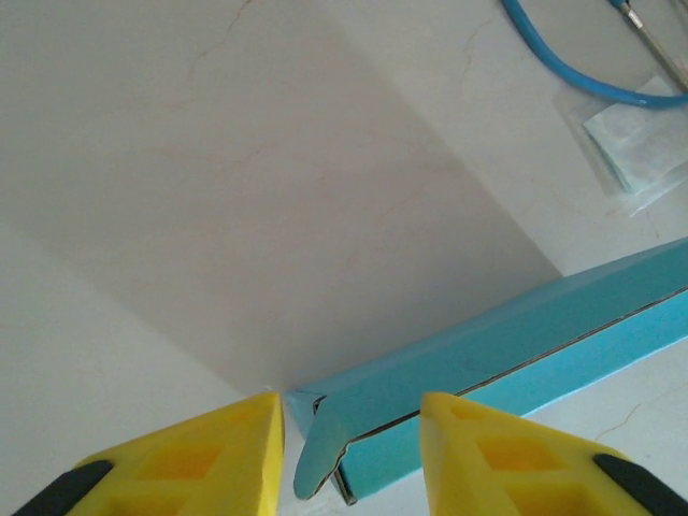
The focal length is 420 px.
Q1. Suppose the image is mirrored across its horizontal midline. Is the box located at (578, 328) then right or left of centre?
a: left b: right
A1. b

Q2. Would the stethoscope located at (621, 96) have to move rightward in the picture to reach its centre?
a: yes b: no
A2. b

